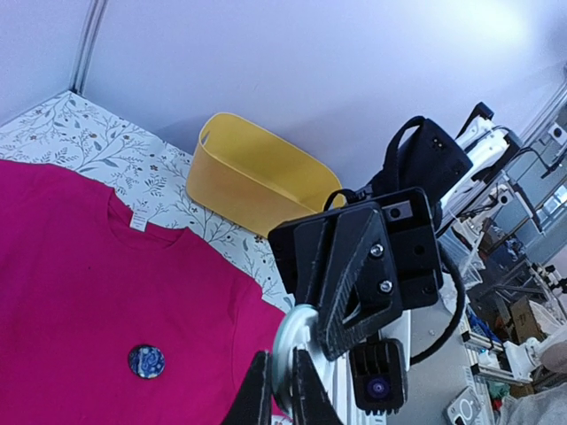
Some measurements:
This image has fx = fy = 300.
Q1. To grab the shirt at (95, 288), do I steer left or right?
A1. Easy: left.

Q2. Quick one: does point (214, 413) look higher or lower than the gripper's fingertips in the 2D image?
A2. Point (214, 413) is lower in the 2D image.

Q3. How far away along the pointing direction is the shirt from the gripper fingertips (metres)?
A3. Roughly 0.192 m ahead of the tips.

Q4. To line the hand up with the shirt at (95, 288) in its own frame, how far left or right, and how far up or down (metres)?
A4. The gripper should go 0.242 m to the left and 0.149 m down.

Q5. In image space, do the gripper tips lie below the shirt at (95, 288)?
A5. Yes.

